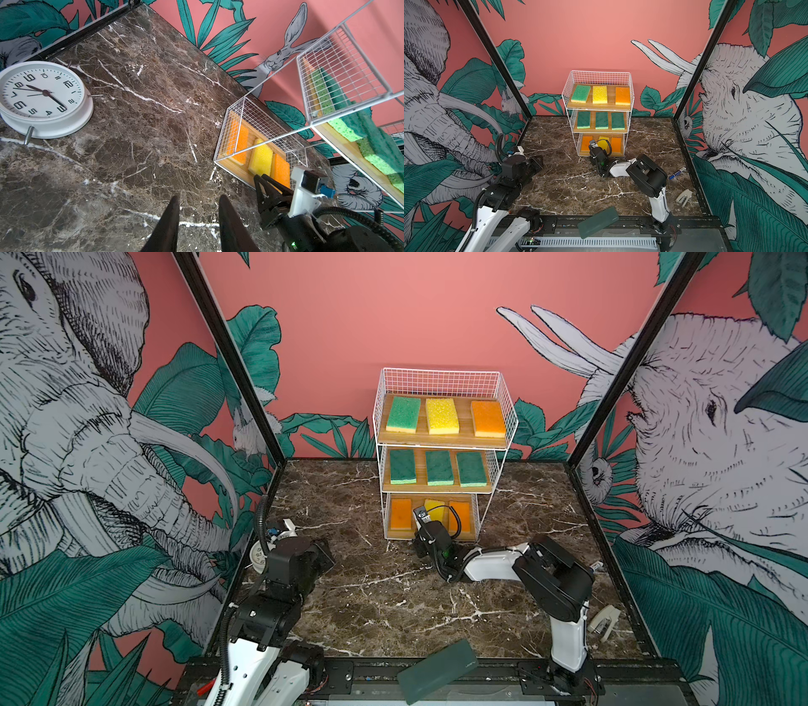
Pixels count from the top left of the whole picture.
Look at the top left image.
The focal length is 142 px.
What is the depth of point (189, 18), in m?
0.519
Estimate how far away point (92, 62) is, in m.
0.325
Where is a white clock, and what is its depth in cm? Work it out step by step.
Position in the image: (41, 96)
Endpoints: (40, 61), (50, 138)
Size in the image = sqrt((50 - 40)^2 + (138 - 61)^2) = 78 px
Actual size ≈ 11.8 cm
Distance from the camera = focal length * actual size / size in the image = 142 * 11.8 / 78 = 21.5 cm
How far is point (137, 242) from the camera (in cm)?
24.6
